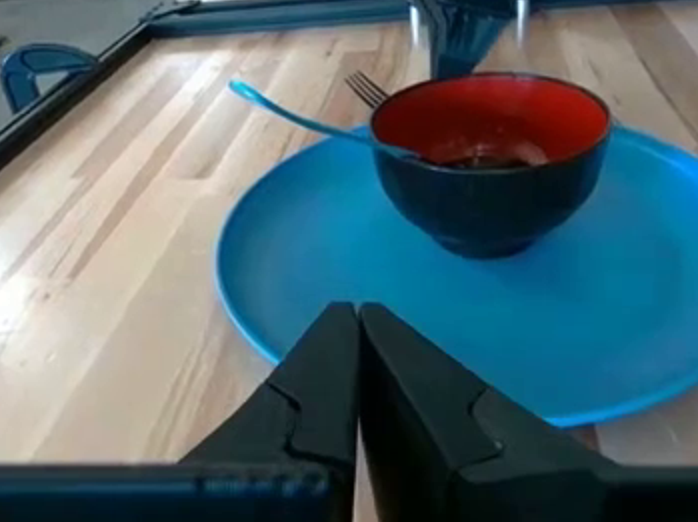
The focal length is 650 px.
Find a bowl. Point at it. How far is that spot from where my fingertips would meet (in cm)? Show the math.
Where the fingertips would meet: at (367, 337), depth: about 11.0 cm
Bowl: at (505, 129), depth: about 34.4 cm
Ahead = object depth - fingertip depth = 34.4 - 11.0 = 23.4 cm
Right of the fingertips: about 9.5 cm
Down from the fingertips: about -7.0 cm
Straight-line distance = sqrt(ahead^2 + right^2 + down^2) = sqrt(23.4^2 + 9.5^2 + (-7.0)^2) = 26.2 cm
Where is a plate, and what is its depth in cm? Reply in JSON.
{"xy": [597, 321], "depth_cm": 26.9}
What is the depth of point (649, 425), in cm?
22.7
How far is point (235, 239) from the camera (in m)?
0.350
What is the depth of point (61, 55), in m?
0.629
